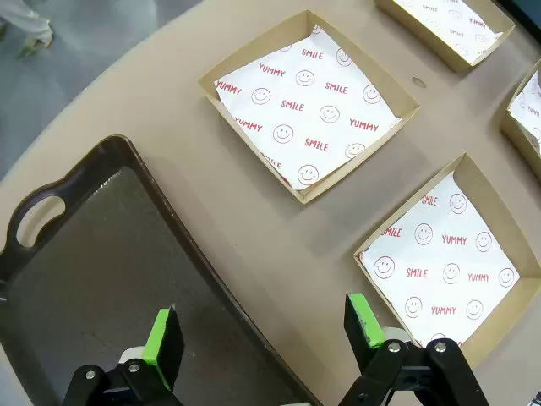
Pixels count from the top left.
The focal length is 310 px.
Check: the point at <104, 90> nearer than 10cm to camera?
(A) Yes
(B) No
(B)
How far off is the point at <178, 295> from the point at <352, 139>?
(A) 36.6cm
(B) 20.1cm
(B)
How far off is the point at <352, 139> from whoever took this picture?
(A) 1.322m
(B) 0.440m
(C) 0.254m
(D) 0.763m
(C)
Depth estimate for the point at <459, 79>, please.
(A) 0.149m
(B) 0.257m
(B)
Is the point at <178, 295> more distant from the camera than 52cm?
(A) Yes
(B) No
(B)
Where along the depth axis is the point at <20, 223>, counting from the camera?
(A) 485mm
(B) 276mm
(B)
